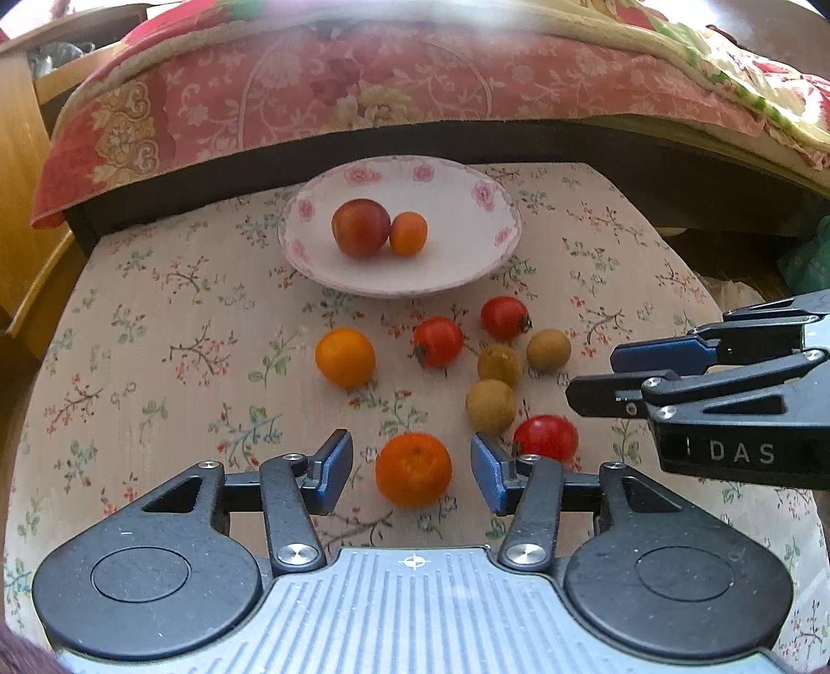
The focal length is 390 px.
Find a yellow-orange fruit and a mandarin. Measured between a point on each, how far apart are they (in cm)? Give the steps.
Yellow-orange fruit: at (344, 357), depth ≈ 20.3 cm
Mandarin: at (413, 469), depth ≈ 16.5 cm
Offset in the image plane ≈ 6.1 cm
Depth offset = 20.3 - 16.5 = 3.8 cm
Straight-line distance = √(offset in the image plane² + depth offset²) = √(6.1² + 3.8²) = 7.2 cm
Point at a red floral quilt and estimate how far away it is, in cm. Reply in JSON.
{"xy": [310, 93], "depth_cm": 29.5}
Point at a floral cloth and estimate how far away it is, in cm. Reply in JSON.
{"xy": [155, 363], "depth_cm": 22.6}
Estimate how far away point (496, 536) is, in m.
0.171
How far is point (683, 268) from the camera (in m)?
0.289
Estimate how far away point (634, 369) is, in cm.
17.3
